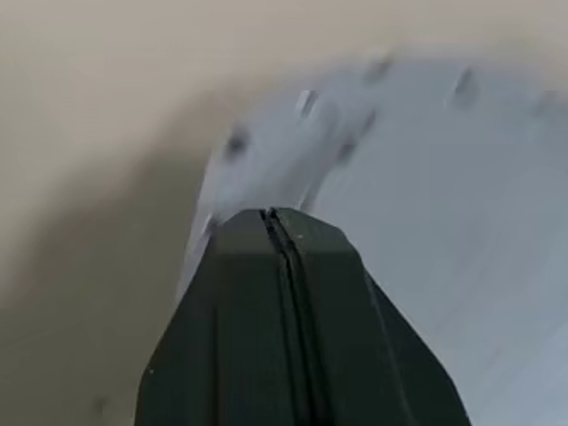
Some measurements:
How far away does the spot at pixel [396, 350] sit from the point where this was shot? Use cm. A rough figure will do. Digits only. 7
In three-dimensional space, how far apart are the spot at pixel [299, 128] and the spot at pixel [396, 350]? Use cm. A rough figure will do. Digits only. 5
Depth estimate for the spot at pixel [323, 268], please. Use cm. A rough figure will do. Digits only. 7
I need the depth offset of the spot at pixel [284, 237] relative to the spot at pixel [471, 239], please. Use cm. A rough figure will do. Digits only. -3
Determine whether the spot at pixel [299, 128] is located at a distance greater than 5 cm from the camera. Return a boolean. true
